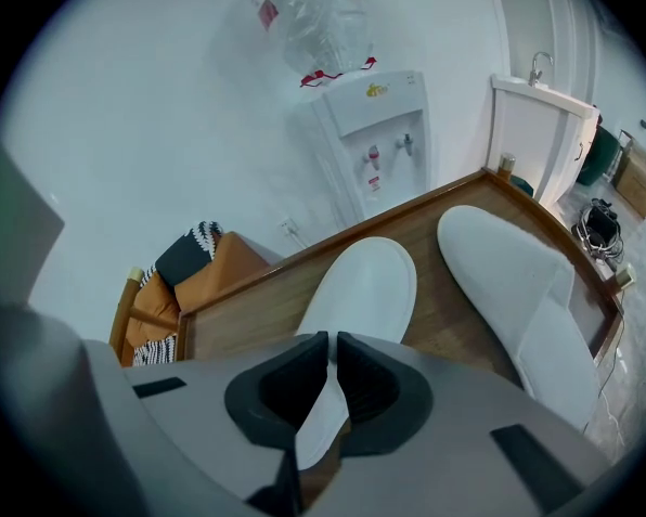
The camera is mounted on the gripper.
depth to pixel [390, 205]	51 centimeters.
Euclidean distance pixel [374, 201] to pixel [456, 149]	67 centimeters.
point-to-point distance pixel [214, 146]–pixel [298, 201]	41 centimeters.
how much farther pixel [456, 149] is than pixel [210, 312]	34 centimeters.
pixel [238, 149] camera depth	51 centimeters.
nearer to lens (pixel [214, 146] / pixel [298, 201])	Pixel [214, 146].
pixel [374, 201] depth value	49 centimeters.
